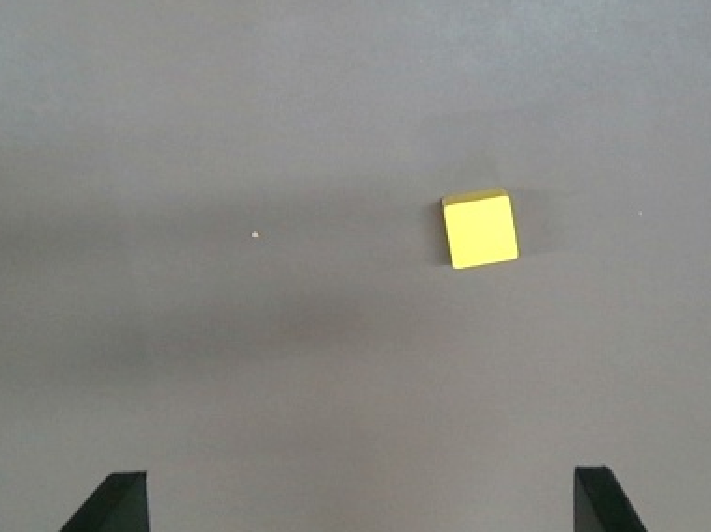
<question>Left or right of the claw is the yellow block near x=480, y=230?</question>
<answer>right</answer>
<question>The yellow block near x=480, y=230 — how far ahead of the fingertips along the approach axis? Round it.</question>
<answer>38 centimetres</answer>
